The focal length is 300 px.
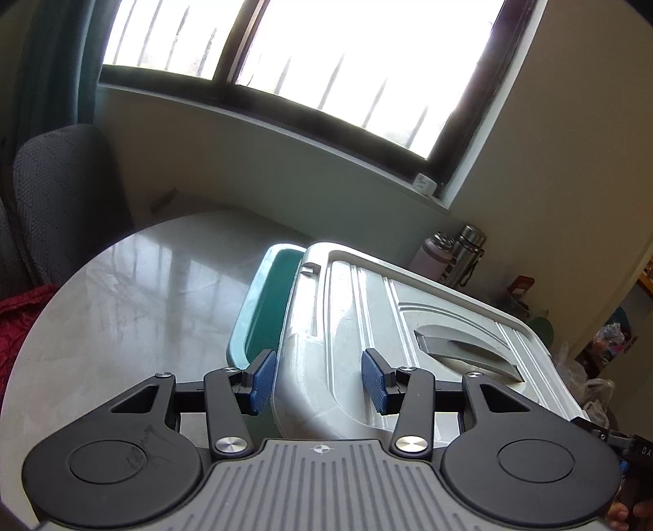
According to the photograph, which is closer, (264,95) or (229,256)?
(229,256)

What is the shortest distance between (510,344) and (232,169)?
0.753 meters

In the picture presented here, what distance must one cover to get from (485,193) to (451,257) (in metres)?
0.198

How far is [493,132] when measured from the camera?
0.596 meters

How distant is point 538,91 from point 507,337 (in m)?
0.678

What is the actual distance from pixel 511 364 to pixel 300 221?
2.197 ft

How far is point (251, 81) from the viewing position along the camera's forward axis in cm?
77.8

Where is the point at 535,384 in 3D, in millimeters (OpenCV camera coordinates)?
(186, 90, 208)

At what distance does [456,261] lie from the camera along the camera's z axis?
723 millimetres

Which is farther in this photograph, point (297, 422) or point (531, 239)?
point (531, 239)

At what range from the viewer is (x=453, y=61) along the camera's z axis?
662 millimetres

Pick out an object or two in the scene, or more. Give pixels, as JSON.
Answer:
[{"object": "green bin", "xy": [262, 323]}, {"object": "grey lid", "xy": [387, 327]}]

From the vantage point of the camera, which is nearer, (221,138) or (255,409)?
(255,409)

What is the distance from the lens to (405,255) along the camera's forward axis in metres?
0.803

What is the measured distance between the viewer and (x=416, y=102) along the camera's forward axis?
2.485 ft

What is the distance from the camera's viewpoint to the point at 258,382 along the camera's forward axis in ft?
0.340

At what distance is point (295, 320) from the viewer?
166 mm

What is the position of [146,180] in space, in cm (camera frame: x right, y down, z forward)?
(-55.2, -31.8, 80.0)
